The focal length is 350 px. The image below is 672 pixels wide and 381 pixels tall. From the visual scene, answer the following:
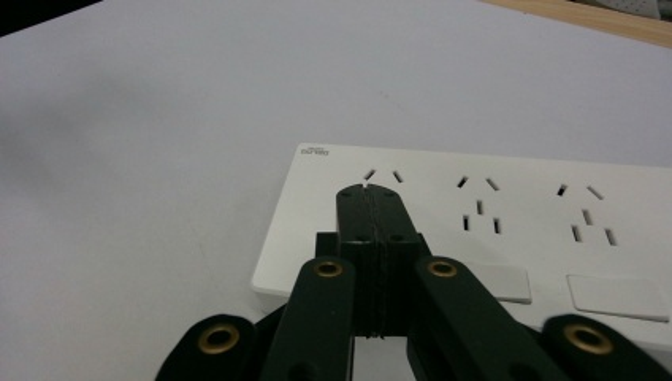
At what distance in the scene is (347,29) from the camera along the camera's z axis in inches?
12.47

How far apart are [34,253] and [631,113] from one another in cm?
36.2

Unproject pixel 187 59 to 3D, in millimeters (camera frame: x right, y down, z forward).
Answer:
(-131, -116, 304)

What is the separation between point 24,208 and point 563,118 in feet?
1.110

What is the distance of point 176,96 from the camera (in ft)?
0.884

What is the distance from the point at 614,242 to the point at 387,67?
19.2cm

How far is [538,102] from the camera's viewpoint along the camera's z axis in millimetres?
232

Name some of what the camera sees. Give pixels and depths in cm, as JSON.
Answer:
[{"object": "strip", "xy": [509, 230], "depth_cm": 14.4}]

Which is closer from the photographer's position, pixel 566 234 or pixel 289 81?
pixel 566 234

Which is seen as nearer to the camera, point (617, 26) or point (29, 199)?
point (29, 199)

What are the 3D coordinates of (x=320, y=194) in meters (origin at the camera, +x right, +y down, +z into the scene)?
(-0.007, 0.002, 0.164)

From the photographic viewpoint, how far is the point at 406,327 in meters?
0.080

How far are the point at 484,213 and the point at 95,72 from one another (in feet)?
1.102

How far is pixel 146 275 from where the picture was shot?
0.171 m

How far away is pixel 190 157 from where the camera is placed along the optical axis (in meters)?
0.223

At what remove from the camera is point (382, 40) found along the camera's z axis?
0.983 ft

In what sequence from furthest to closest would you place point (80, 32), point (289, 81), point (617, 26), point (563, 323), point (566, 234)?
point (80, 32)
point (617, 26)
point (289, 81)
point (566, 234)
point (563, 323)

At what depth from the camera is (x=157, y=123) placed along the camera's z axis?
249 mm
